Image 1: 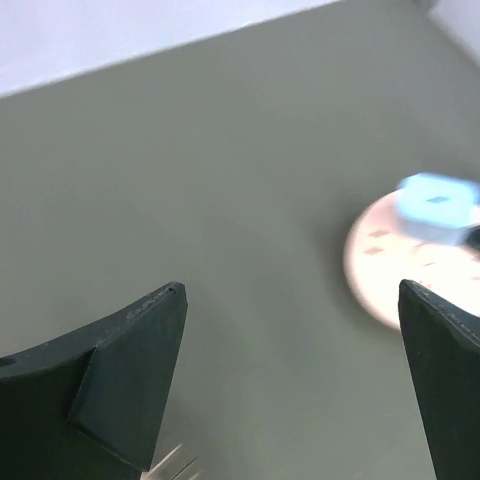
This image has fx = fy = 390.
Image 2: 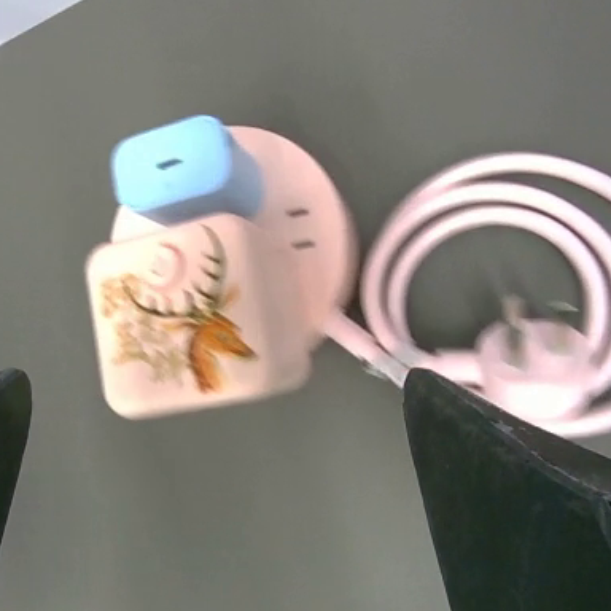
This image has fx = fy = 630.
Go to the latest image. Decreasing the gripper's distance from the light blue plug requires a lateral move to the left.
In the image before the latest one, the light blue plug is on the right.
